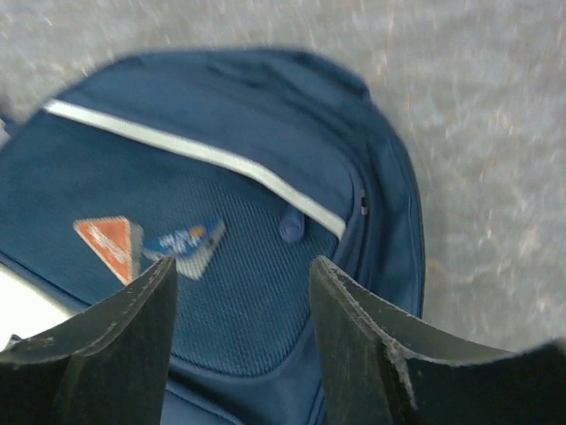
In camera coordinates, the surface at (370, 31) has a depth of 40 centimeters.
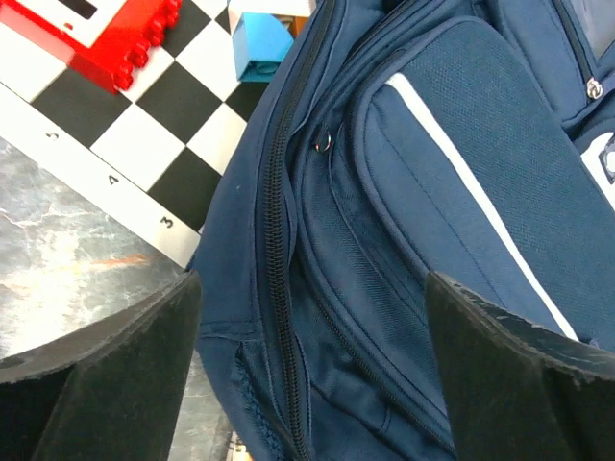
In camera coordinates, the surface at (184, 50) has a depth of 25 centimeters.
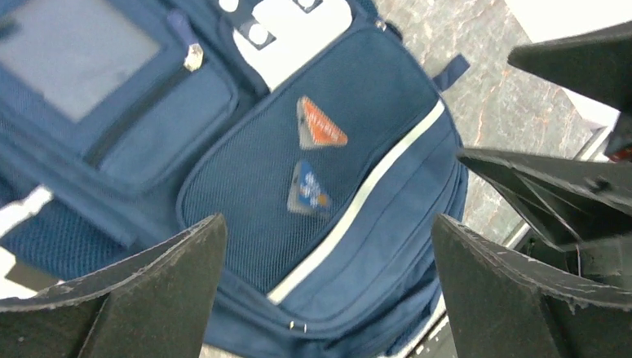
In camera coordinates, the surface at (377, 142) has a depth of 30 centimeters.
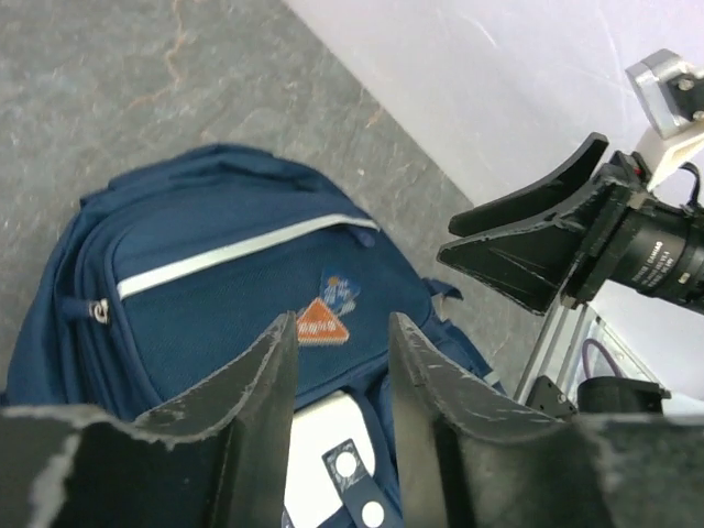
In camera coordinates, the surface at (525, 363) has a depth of 61 centimeters.
